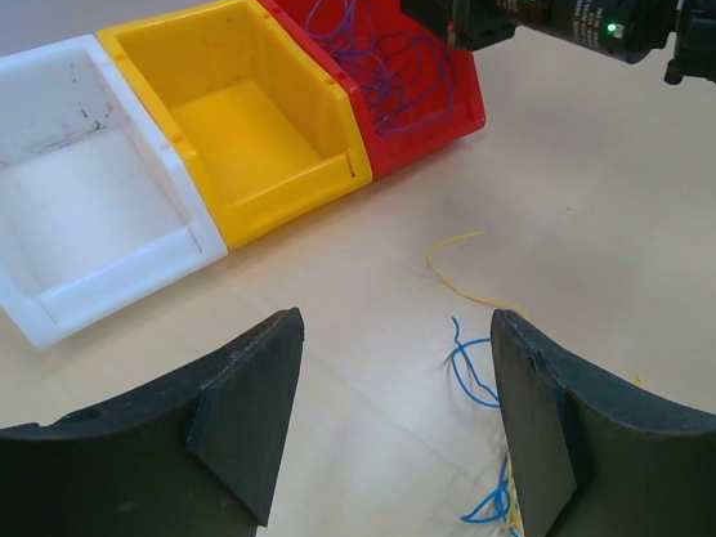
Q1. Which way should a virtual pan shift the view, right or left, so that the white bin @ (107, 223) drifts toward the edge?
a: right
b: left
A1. a

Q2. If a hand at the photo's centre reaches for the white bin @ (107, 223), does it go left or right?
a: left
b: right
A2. a

